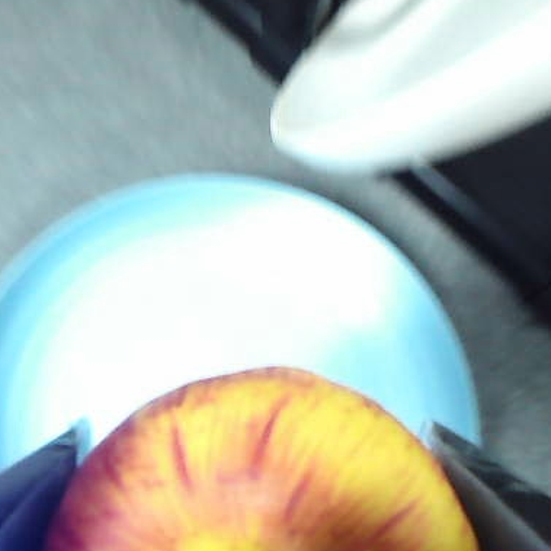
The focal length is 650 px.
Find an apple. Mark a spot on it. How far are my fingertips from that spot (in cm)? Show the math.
Where the fingertips would meet: at (256, 441), depth ≈ 13.4 cm
Apple: at (253, 490), depth ≈ 8.6 cm
Forward = object depth - fingertip depth = 8.6 - 13.4 = -4.8 cm
Right of the fingertips ≈ 0.0 cm
Down from the fingertips ≈ -0.3 cm
Straight-line distance = √(forward² + right² + down²) = √((-4.8)² + 0.0² + (-0.3)²) = 4.8 cm
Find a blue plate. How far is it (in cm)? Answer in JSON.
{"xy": [176, 281], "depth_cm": 27.0}
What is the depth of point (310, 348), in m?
0.27
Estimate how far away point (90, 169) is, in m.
0.28
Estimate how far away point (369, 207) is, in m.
0.28
